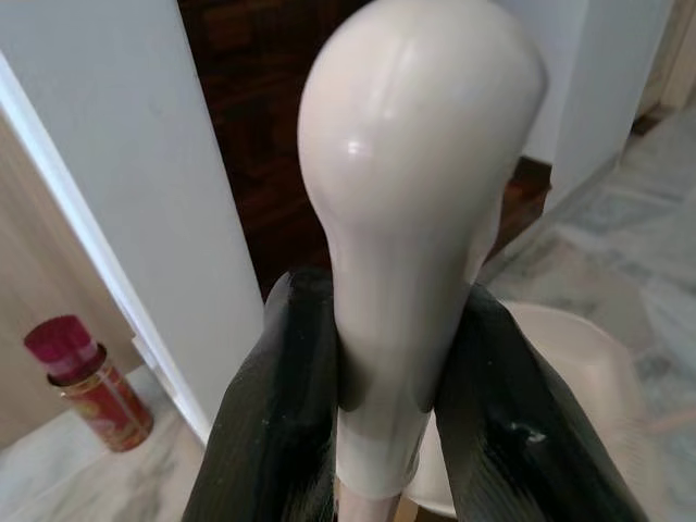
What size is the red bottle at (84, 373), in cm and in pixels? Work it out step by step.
Real size ≈ 31.6 cm
Opposite edges: (40, 324), (144, 439)
Apparent size = √((144 − 40)² + (439 − 324)²) = 155 px
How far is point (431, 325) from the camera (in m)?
0.07
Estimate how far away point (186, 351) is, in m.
0.58
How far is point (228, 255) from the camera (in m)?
0.56
